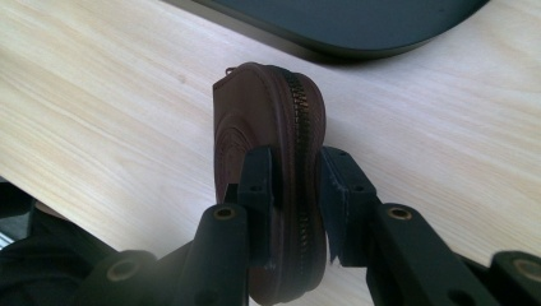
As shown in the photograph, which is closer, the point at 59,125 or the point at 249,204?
the point at 249,204

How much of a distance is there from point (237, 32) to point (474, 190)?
176 millimetres

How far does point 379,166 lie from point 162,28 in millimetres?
174

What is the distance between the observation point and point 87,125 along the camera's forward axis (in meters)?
0.22

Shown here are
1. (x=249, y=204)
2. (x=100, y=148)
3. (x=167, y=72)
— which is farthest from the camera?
(x=100, y=148)

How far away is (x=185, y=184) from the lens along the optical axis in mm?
205

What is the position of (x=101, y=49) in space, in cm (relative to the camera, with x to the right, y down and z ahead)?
(-12.6, -7.7, 20.6)

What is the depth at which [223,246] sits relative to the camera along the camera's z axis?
5.9 centimetres

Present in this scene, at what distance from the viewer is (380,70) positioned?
0.17 metres

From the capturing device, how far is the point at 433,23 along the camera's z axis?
0.512 ft

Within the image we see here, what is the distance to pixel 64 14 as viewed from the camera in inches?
8.21

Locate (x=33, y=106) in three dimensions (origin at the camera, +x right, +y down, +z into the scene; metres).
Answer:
(-0.194, -0.038, 0.226)

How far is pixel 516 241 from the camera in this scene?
0.16m

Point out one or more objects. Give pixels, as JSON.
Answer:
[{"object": "brown zip pouch", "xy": [268, 134]}]

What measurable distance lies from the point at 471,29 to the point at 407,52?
0.03 meters

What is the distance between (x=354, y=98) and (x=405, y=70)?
3.3cm

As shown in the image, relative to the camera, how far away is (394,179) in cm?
17.3

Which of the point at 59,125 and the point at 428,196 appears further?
the point at 59,125
